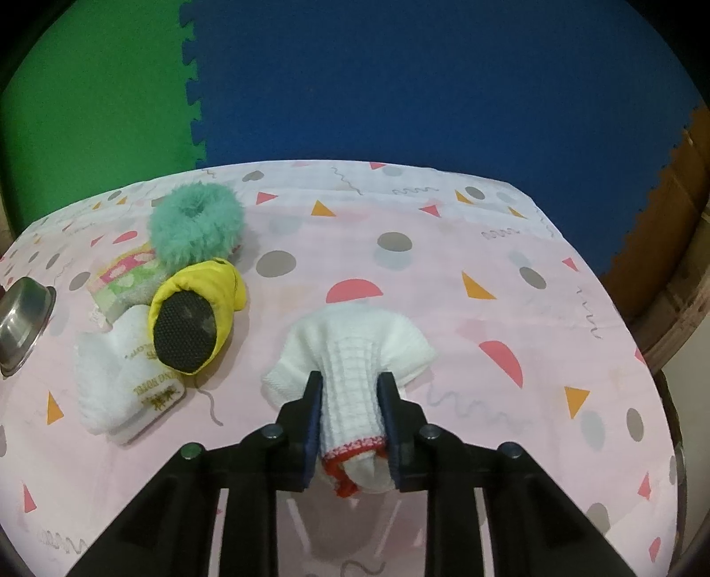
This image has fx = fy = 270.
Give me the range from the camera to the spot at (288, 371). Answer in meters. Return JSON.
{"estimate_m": 0.133}
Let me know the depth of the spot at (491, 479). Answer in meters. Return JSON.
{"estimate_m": 0.061}
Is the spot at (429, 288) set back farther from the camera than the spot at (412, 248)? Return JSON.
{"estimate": false}
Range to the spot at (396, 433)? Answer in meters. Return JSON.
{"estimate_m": 0.078}
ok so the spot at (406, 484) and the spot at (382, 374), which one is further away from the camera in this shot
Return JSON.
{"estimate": "spot at (382, 374)"}
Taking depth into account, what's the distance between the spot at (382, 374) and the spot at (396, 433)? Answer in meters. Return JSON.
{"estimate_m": 0.037}
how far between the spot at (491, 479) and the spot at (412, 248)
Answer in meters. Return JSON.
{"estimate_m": 0.203}
